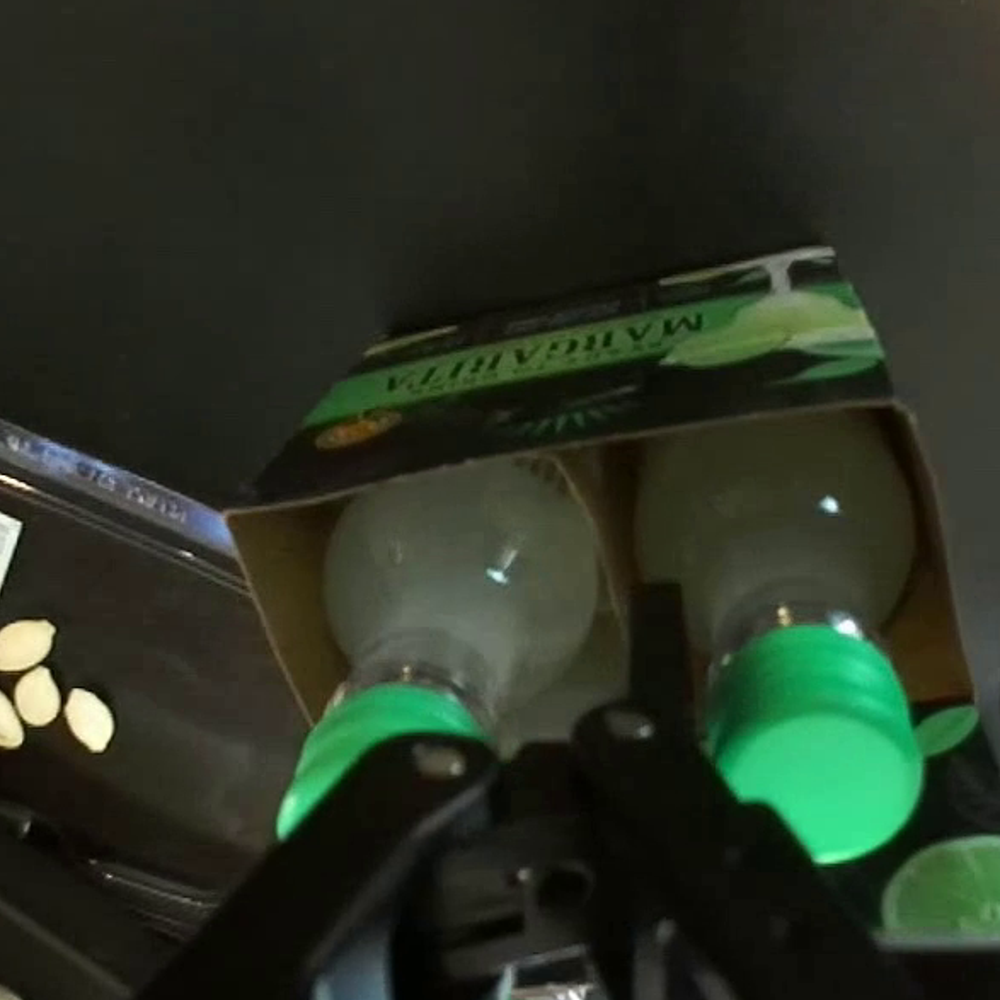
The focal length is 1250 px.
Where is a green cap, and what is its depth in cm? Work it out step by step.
Pixel: (813, 736)
Edges: (784, 629), (844, 860)
Apparent size = √((844 − 784)² + (860 − 629)²) = 239 px
Physical size ≈ 2.9 cm
Distance = focal length × physical size ÷ apparent size = 1250 × 2.9 ÷ 239 = 15.2 cm
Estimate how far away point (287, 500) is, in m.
0.192
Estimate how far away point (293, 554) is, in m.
0.203
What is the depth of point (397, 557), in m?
0.190
